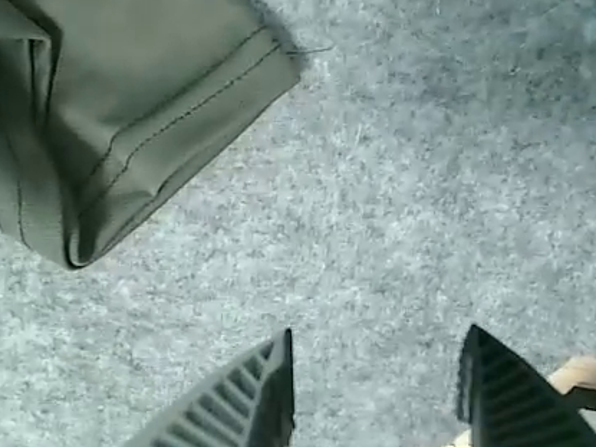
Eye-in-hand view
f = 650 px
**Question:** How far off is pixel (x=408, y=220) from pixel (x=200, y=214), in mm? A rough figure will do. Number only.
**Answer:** 66

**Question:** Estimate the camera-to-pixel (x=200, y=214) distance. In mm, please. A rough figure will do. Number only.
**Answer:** 209

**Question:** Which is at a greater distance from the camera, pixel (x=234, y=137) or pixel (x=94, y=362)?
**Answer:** pixel (x=94, y=362)

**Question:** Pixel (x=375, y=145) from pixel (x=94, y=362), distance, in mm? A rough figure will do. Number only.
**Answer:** 124

